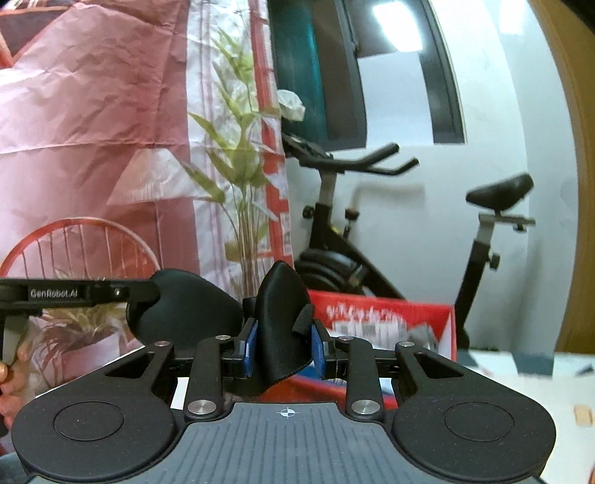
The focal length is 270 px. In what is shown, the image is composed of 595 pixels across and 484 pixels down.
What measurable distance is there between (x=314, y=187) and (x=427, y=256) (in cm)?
61.8

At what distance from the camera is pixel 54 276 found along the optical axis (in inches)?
15.14

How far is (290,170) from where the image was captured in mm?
1349

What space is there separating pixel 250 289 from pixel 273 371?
28.72 inches

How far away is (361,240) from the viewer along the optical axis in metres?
1.251

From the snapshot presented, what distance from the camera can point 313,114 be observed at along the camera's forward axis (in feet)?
4.689

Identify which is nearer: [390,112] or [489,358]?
[489,358]

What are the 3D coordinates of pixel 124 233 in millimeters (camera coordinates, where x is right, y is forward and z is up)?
(-334, 510, 56)

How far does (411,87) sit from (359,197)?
64.1 centimetres

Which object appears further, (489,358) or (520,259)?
(520,259)

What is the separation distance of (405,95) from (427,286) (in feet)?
3.010

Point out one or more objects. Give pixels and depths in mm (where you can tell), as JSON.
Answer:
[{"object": "red wire-chair motif", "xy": [78, 242]}, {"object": "red box", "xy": [387, 317], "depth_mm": 418}]

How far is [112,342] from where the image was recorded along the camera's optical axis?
49.6cm

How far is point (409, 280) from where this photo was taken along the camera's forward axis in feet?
3.766

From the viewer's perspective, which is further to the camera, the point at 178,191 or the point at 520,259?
the point at 520,259

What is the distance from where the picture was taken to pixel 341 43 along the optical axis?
3.924 ft

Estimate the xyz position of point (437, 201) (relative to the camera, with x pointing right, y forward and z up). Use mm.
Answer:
(638, 1012, 244)

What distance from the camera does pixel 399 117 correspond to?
1.130 meters
